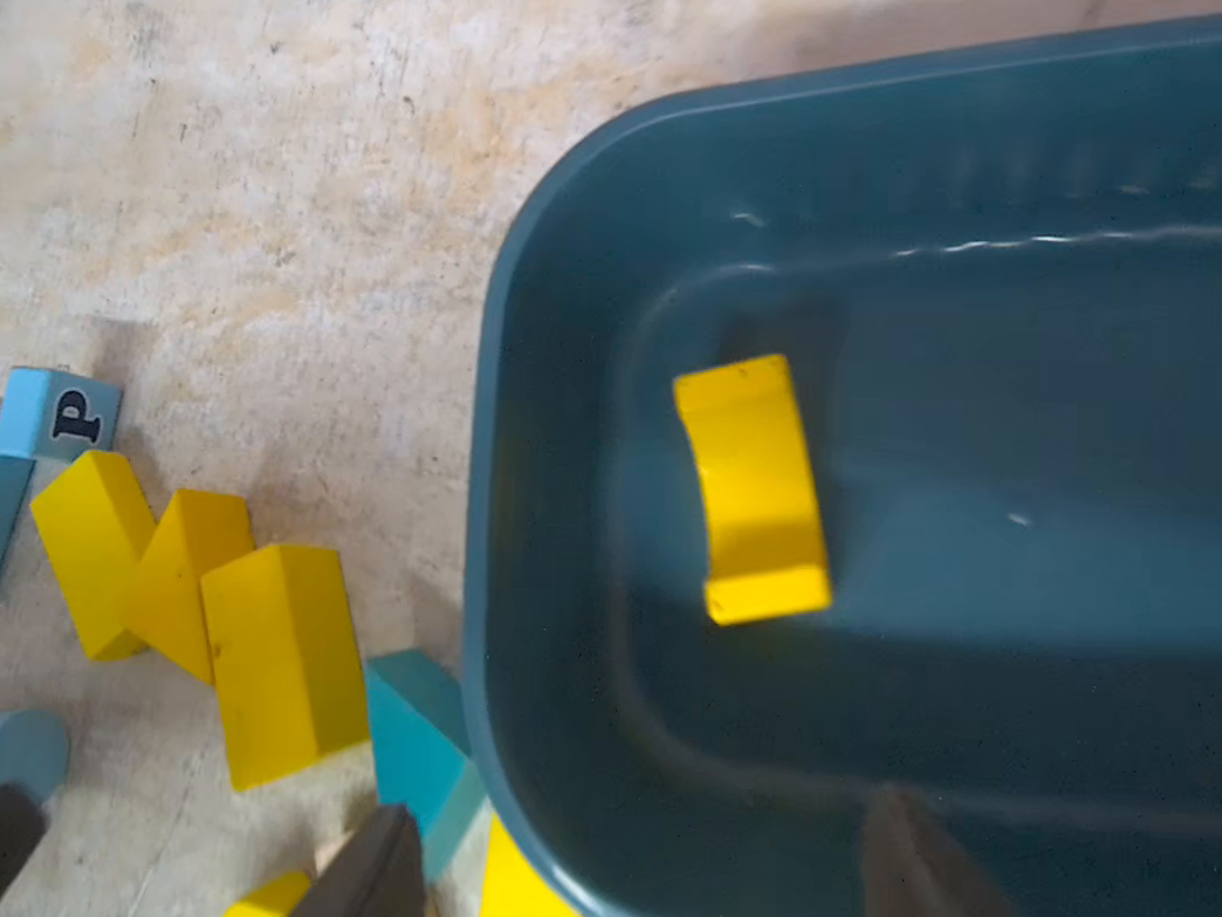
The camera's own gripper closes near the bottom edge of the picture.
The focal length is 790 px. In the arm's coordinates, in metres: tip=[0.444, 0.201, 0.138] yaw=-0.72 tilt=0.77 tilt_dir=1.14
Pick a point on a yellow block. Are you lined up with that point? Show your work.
Yellow block: pixel (739, 402)
Going straight down, the gripper lands at: (754, 756)
Error right in the picture ≈ 0.003 m
Error up in the picture ≈ 0.078 m
Picture right, in the arm's axes = (cos(yaw), sin(yaw)) = (cos(-0.72), sin(-0.72)) = (0.752, -0.659)
Picture up, in the arm's axes = (-sin(yaw), cos(yaw)) = (0.659, 0.752)
Move = error right · picture right + error up · picture up = 0.003 · (0.752, -0.659) + 0.078 · (0.659, 0.752) = (0.054, 0.057) m
Target = tip + move = (0.444, 0.201) + (0.054, 0.057) = (0.498, 0.258) m
Distance to move = √(0.054² + 0.057²) = 0.079 m
Lined up (within 0.02 m)? 0.079 ≥ 0.02, so no
